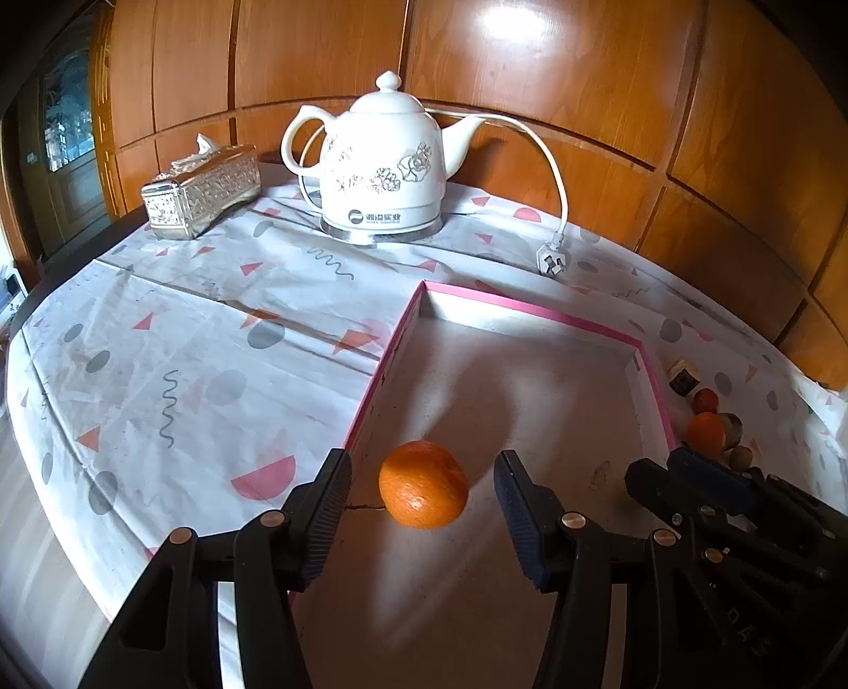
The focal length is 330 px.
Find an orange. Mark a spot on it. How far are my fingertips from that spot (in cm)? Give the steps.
Where the fingertips would meet: at (420, 453), depth ≈ 13.1 cm
Orange: at (423, 485), depth ≈ 12.0 cm
Ahead = object depth − fingertip depth = 12.0 − 13.1 = -1.1 cm
Right of the fingertips ≈ 0.1 cm
Down from the fingertips ≈ 1.0 cm
Straight-line distance = √(ahead² + right² + down²) = √((-1.1)² + 0.1² + 1.0²) = 1.5 cm
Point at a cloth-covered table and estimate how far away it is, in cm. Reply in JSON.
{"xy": [186, 338], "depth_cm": 21.7}
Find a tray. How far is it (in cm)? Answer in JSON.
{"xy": [536, 309], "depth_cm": 23.6}
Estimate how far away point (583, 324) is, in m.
0.234
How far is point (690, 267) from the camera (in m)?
0.356
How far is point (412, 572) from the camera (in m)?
0.129
